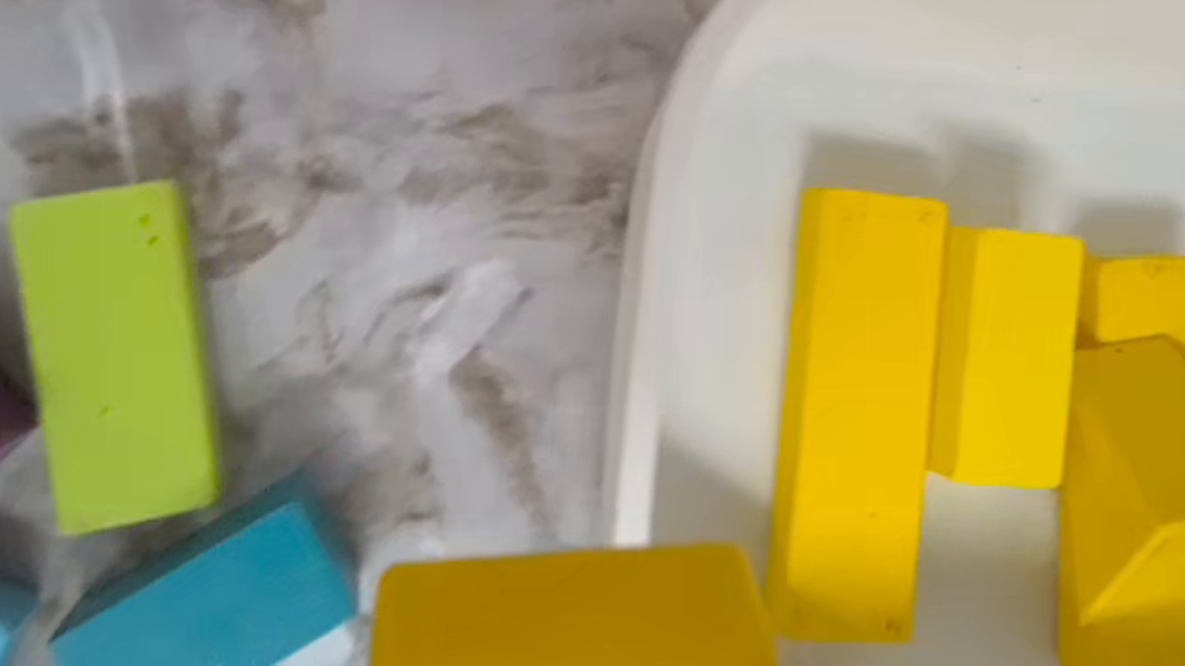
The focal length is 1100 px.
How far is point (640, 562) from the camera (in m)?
0.08
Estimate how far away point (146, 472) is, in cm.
20.7
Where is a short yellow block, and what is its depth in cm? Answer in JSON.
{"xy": [1013, 280], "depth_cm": 22.1}
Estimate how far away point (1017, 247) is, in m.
0.22
